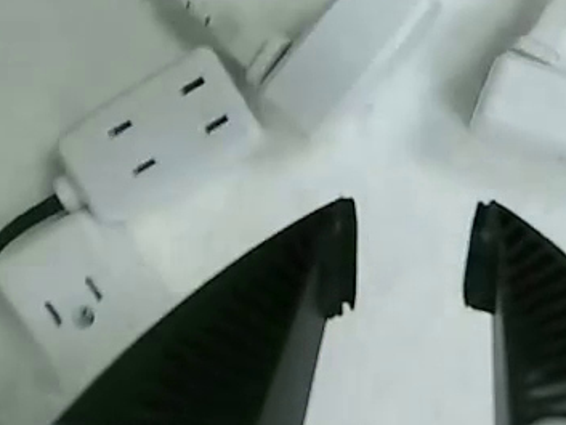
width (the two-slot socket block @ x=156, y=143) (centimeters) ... 3
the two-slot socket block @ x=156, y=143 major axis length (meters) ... 0.05
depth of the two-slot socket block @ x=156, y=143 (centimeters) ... 20
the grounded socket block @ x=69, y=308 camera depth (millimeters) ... 187
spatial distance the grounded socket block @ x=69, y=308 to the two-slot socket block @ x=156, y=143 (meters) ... 0.05
